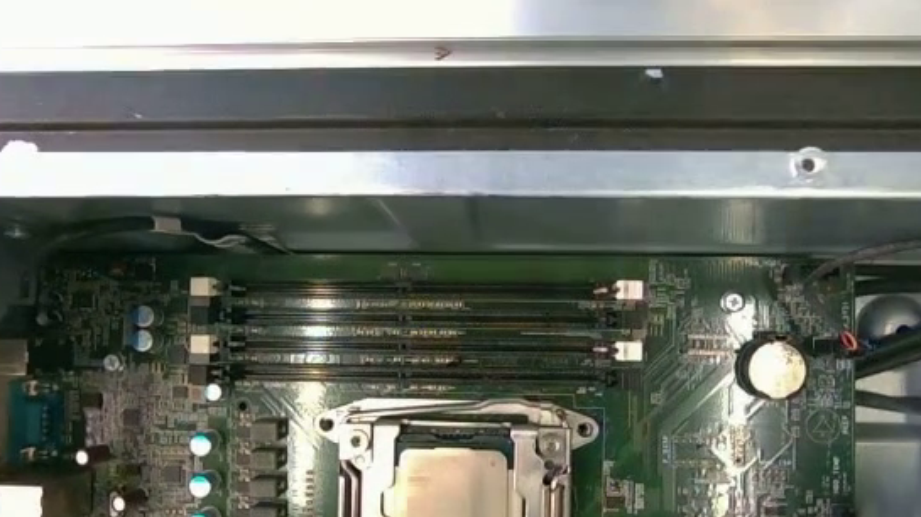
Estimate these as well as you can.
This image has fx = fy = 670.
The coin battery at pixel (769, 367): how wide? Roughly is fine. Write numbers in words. Twenty-four millimetres.
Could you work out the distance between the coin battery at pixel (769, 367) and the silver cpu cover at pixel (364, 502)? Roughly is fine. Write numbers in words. One hundred fifty-one millimetres.
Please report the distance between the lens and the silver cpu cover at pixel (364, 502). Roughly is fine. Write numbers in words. Two hundred forty millimetres.
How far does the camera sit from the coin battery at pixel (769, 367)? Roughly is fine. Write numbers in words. Two hundred thirty-four millimetres.
